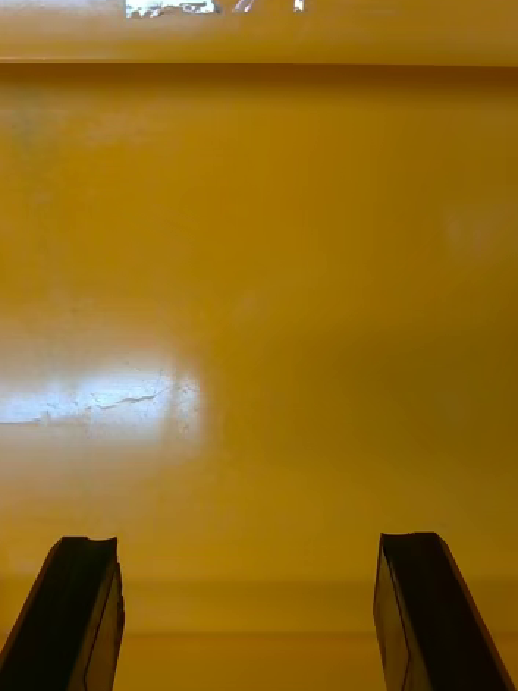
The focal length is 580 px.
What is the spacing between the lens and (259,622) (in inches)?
11.49

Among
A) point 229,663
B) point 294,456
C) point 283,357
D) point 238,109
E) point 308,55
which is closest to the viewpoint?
point 308,55

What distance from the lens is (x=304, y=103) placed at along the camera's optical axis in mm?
162

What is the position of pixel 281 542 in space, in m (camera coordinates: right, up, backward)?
(0.010, -0.085, -0.263)

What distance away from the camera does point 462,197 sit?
178mm

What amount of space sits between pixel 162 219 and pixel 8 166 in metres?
0.050

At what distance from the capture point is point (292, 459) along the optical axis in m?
0.237

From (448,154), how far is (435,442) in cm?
11.4

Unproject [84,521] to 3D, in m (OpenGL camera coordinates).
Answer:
(-0.076, -0.075, -0.257)

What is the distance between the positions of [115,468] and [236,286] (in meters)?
0.097

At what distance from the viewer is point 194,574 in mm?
274

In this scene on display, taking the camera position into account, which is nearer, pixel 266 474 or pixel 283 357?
pixel 283 357

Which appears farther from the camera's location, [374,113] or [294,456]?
[294,456]

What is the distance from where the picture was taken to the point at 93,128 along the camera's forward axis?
16.6 cm

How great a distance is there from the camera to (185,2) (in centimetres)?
9.5

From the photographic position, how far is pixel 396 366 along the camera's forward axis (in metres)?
0.213

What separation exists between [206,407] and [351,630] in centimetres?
14.9

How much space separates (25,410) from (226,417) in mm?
77

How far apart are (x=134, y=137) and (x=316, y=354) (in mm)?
97

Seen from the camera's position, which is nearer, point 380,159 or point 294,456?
point 380,159

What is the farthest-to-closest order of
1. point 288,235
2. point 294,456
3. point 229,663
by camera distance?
point 229,663, point 294,456, point 288,235

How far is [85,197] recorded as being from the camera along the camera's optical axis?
17.8 centimetres

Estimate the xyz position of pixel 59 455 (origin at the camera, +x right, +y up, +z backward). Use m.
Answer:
(-0.080, -0.044, -0.236)
